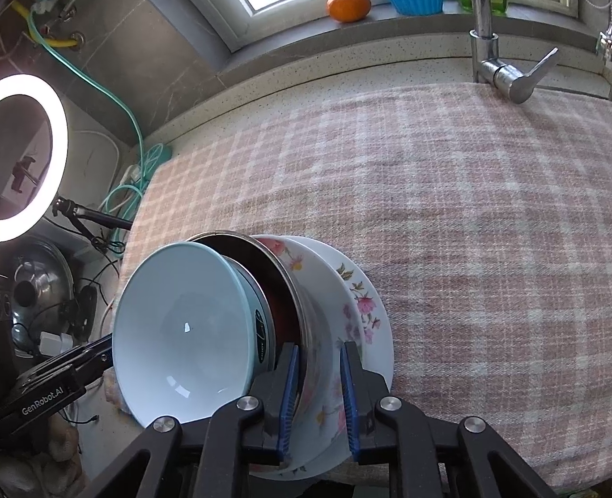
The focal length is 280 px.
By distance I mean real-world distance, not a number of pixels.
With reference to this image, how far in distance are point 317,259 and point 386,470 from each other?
170 millimetres

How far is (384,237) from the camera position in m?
0.23

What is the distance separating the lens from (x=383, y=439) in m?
0.06

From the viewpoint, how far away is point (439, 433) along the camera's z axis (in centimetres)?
6.0

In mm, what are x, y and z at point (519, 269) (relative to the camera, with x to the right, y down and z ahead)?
(167, 11, 169)

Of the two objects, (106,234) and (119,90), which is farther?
(106,234)

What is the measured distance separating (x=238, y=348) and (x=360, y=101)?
322mm

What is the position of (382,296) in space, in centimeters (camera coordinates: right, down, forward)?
(5.9, 3.6, 20.6)

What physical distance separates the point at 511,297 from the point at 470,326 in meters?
0.04

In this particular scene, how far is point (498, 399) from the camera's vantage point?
5.50 inches

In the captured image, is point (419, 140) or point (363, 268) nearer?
point (363, 268)

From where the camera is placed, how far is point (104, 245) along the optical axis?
429 mm

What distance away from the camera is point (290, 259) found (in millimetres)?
199

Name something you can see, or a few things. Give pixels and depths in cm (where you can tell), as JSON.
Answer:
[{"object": "ring light", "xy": [8, 160]}, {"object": "steel bowl", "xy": [312, 321]}, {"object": "pale blue bowl", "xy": [183, 330], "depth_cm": 14.9}, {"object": "chrome tap", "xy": [496, 66]}]

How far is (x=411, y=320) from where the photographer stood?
0.19 meters

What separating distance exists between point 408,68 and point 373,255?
360 millimetres

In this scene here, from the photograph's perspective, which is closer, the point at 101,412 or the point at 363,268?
the point at 363,268

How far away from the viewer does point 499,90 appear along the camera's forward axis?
22.7 centimetres
